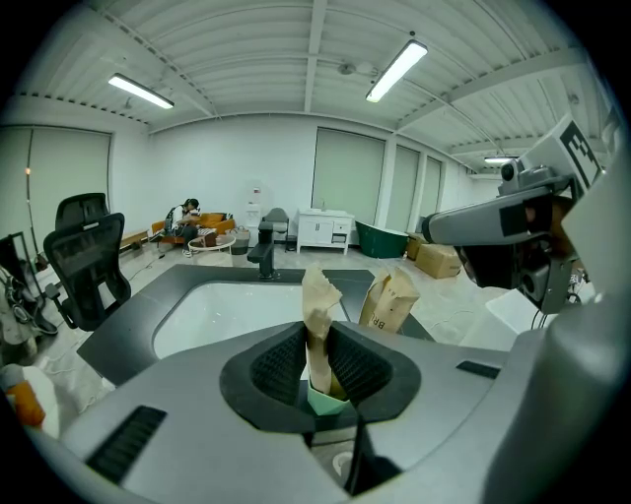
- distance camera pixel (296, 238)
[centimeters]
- 324.4 cm
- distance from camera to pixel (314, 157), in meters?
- 2.942 m
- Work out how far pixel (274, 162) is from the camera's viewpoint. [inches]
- 112.8 in
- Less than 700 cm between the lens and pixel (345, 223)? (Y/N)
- Y
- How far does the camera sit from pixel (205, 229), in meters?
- 2.579 m
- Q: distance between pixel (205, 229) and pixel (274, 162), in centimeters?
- 199.0 cm
